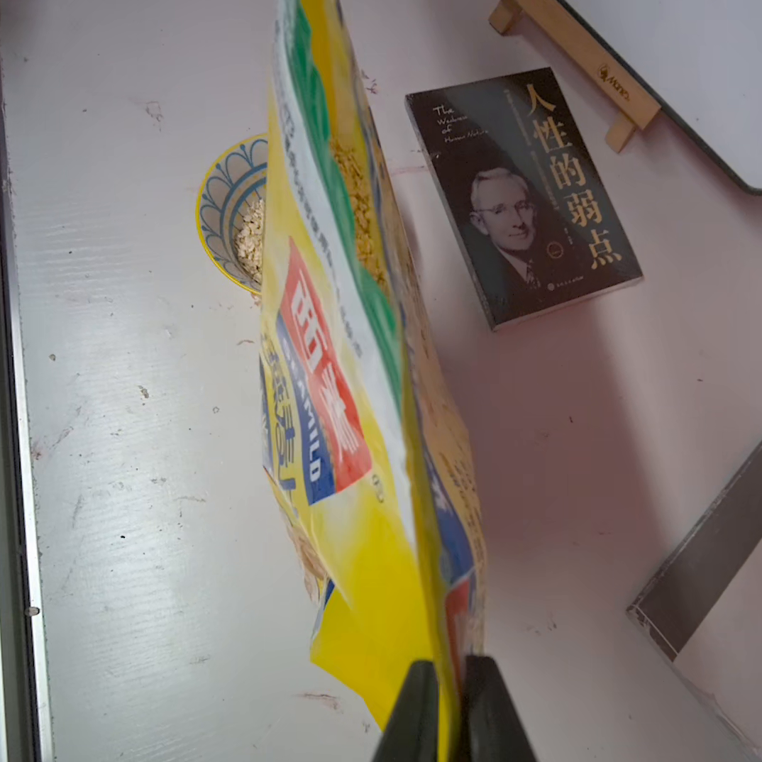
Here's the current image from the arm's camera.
### Figure out the length of the dark book located at (528,205). In cm, please. Number only.
20.7

